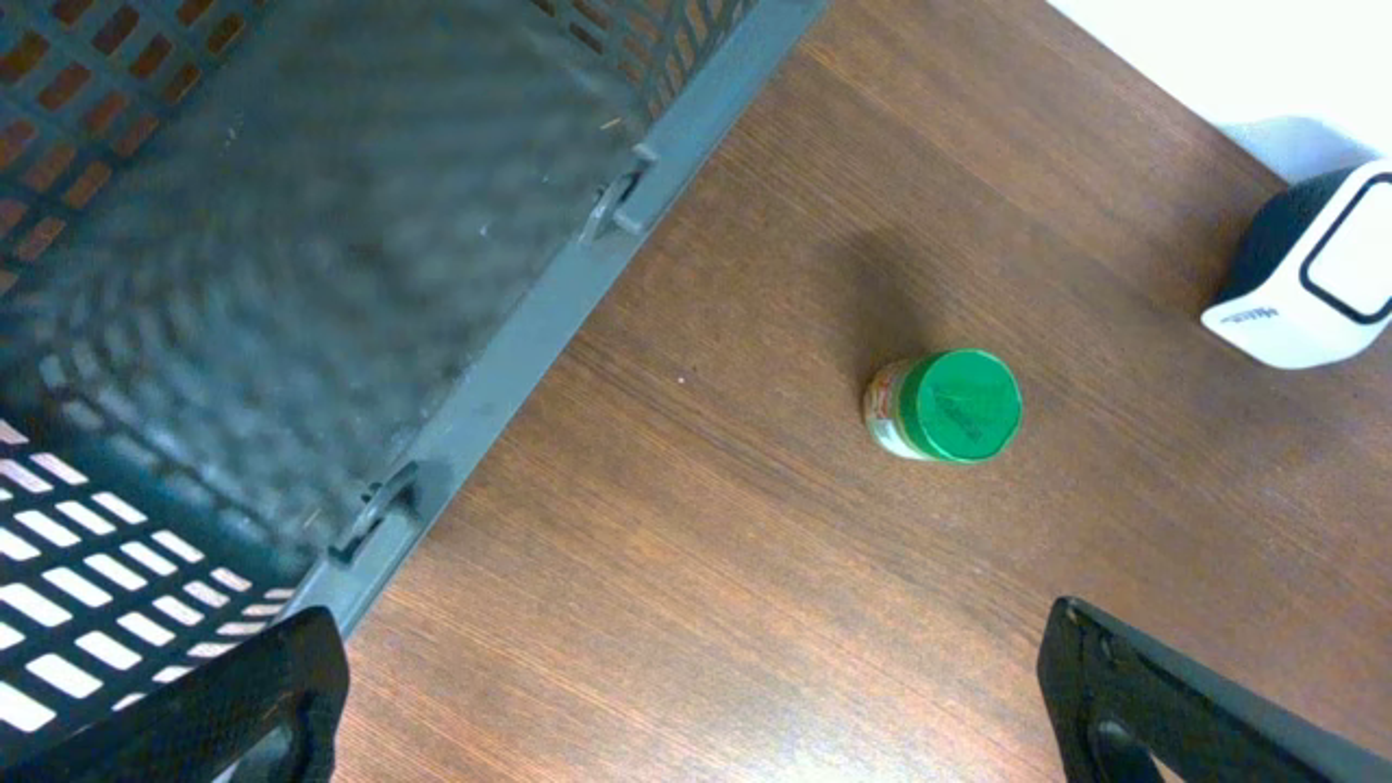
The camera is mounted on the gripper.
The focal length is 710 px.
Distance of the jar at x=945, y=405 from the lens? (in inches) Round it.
Its depth is about 16 inches.

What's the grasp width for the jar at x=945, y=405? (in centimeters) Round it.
Probably around 6 centimeters.

